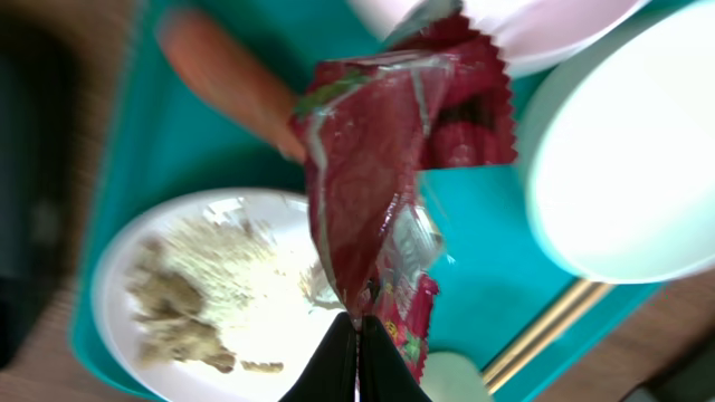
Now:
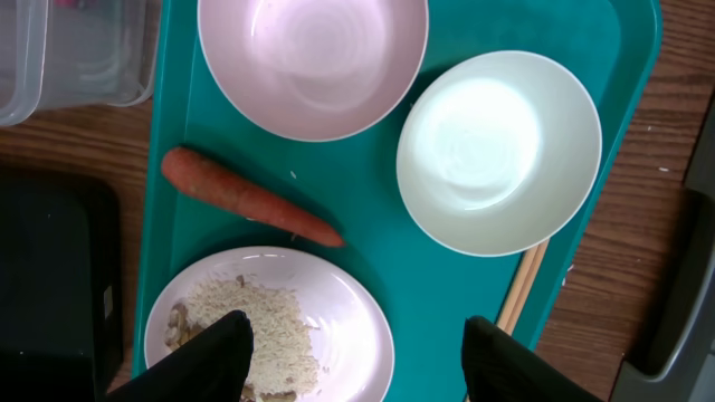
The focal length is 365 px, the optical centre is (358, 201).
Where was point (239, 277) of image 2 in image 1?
[244, 221]
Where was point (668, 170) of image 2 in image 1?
out of view
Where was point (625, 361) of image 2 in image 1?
[642, 386]
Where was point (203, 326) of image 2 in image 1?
[187, 278]
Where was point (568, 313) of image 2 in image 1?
[612, 333]
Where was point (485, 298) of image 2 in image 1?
[535, 304]
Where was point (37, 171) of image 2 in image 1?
out of view
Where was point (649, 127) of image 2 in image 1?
out of view
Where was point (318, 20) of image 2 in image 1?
out of view
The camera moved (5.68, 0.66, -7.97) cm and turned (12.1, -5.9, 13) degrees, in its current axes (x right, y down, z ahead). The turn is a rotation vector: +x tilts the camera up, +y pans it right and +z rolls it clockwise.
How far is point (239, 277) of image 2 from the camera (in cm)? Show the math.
In image 1: (244, 221)
Lens distortion: small
Without the rotation = (244, 221) rotated by (-12.1, 5.9, -13) degrees = (296, 320)
Disparity in x = 296 - 239 = 57 px
Pixels from centre = 296 - 358 = -62 px
Depth = (focal length * move right - pixels from centre * move ahead) / disparity = (365 * 5.68 - (-62) * (-7.97)) / 57 = (2073.2 - 494.14) / 57 = 1579.06 / 57 = 27.7 cm
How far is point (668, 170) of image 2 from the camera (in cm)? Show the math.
In image 1: out of view, so can't triangulate
Estimated depth ~ 26.5 cm
